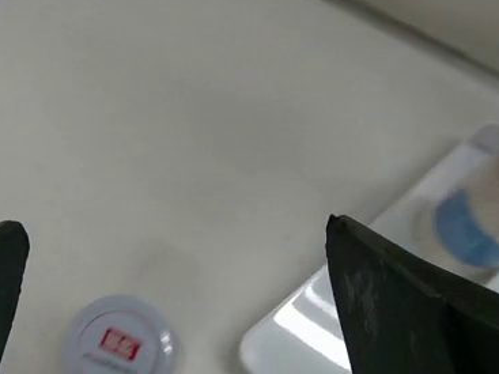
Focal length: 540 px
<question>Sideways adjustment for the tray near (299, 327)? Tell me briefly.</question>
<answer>Around 7.9 cm right.</answer>
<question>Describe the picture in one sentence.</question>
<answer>A gripper's dark fingers are above a pale surface holding a round lid with a red mark and a glossy white tray-like item with a blurry blue-banded object on it.</answer>
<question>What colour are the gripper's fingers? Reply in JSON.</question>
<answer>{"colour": "black"}</answer>
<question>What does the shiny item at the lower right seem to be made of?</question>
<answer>It seems to be made of smooth, glossy plastic.</answer>
